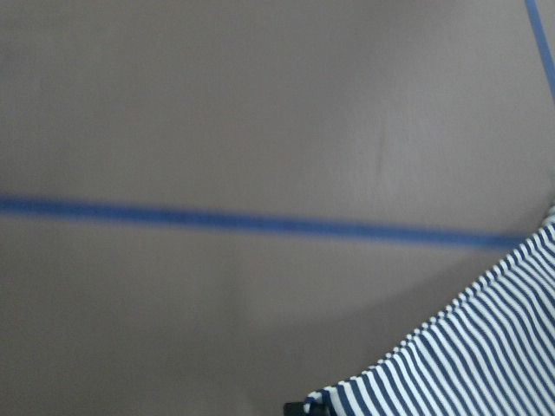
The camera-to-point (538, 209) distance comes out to eleven inches.
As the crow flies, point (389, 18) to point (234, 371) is eleven inches.
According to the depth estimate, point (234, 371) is eight inches from the camera.
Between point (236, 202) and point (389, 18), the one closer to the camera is point (236, 202).
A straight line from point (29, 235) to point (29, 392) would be three inches long.
